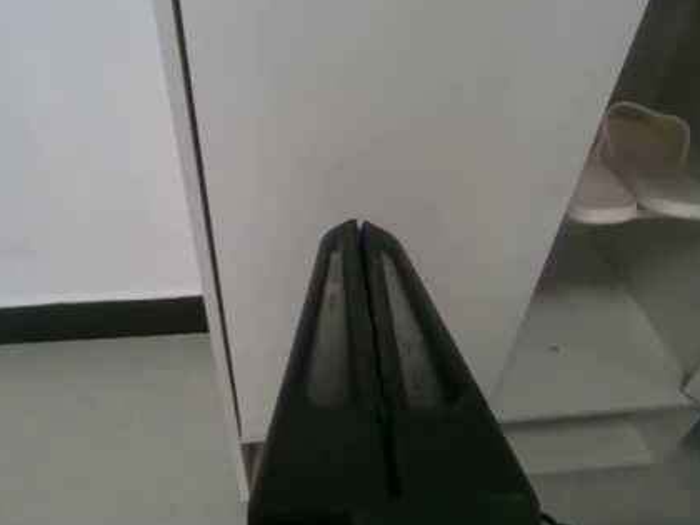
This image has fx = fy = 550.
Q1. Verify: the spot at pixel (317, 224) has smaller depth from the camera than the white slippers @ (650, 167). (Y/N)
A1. Y

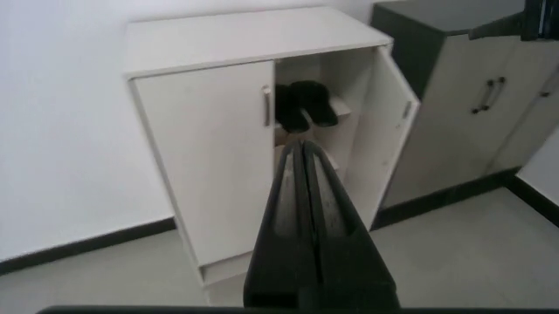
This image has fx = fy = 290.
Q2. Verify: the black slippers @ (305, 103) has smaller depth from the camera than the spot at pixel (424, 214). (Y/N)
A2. Y

